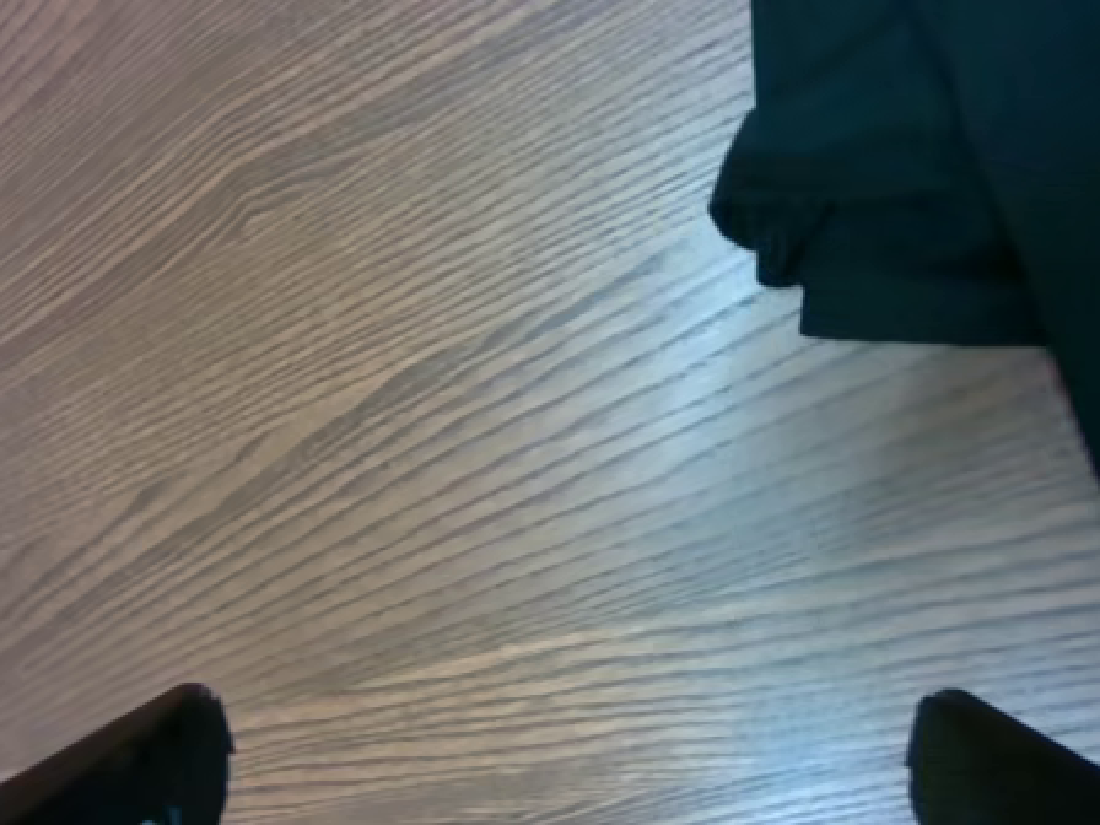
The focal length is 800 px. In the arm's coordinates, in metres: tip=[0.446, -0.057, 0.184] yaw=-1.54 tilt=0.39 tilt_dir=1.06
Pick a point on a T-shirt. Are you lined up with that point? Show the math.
T-shirt: pixel (1020, 173)
Where the gripper would land: (755, 421)
Gap right in the picture: about 0.065 m
Gap up in the picture: about 0.076 m
Picture right, in the arm's axes = (cos(yaw), sin(yaw)) = (cos(-1.54), sin(-1.54)) = (0.031, -1.000)
Picture up, in the arm's axes = (-sin(yaw), cos(yaw)) = (1.000, 0.031)
Move = gap right * picture right + gap up * picture up = 0.065 * (0.031, -1.000) + 0.076 * (1.000, 0.031) = (0.078, -0.063) m
New position = tip + move = (0.446, -0.057) + (0.078, -0.063) = (0.524, -0.120) m
Distance to move = sqrt(0.078^2 + (-0.063)^2) = 0.100 m
Lined up (within 0.02 m)? 0.100 >= 0.02, so no
